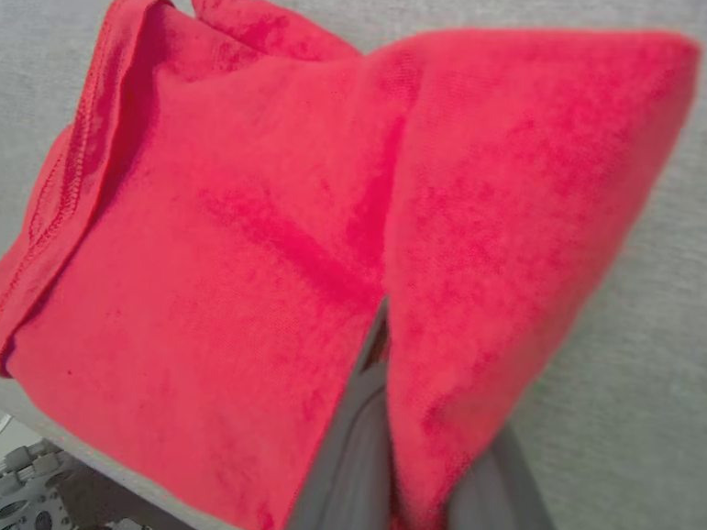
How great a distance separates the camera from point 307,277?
5.84 inches

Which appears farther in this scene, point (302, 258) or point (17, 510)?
point (17, 510)

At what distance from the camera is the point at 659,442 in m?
0.119

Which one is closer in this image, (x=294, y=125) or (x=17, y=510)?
(x=294, y=125)

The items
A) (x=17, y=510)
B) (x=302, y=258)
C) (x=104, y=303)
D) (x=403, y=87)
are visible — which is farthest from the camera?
(x=17, y=510)

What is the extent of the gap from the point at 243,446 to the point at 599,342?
118 millimetres

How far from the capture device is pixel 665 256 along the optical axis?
0.125 meters

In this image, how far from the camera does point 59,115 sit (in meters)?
0.248

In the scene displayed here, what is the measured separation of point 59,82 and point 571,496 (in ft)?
0.996

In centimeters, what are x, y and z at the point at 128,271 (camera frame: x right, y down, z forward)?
(-8.4, 0.3, 18.0)

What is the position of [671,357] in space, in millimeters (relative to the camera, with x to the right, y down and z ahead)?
(95, 27, 121)

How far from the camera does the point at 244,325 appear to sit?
154mm

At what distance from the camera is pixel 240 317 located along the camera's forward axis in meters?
0.155

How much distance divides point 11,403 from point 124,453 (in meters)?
0.101

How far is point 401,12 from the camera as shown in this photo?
17.8 centimetres

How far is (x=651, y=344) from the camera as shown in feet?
0.405

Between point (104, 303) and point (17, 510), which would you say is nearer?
point (104, 303)

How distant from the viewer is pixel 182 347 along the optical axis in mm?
164

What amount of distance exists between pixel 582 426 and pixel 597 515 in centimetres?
2.7

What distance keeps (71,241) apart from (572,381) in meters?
0.195

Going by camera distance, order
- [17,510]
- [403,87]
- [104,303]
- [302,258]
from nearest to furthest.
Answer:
[403,87], [302,258], [104,303], [17,510]

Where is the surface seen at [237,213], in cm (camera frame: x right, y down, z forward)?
(-4.0, -1.8, 16.3)

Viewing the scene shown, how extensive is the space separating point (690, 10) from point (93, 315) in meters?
0.242
